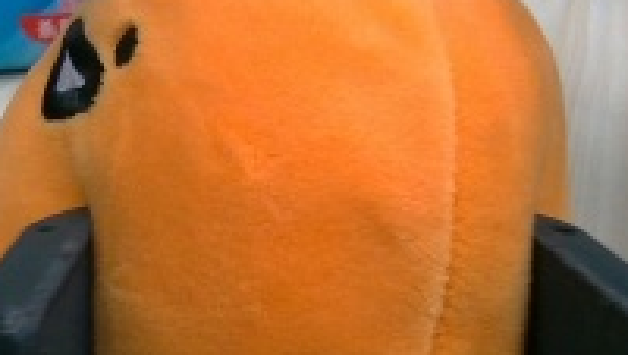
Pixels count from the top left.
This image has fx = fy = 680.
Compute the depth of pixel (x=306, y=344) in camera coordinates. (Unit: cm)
~8 cm
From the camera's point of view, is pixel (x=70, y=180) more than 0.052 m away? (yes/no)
yes
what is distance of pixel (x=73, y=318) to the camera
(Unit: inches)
~3 in
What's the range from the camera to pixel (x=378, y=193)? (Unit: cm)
~8 cm
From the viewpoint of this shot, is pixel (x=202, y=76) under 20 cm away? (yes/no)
yes
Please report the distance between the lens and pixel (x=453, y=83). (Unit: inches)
~3 in
